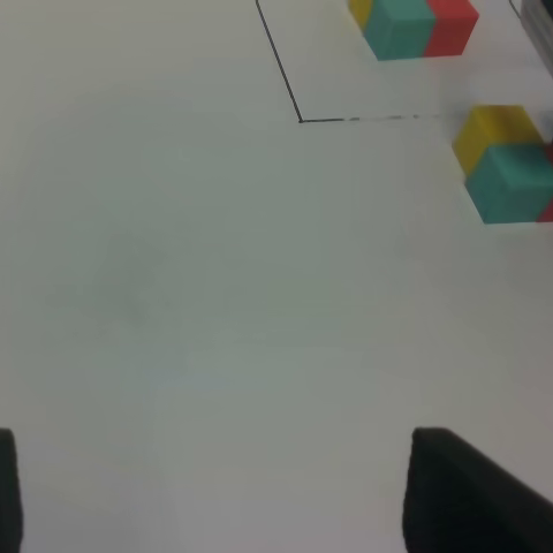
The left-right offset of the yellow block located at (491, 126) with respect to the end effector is 0.201 m right.
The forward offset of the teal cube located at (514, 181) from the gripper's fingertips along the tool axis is 0.344 m.
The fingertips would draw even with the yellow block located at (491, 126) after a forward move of 0.387 m.
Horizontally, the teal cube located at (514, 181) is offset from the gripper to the right.
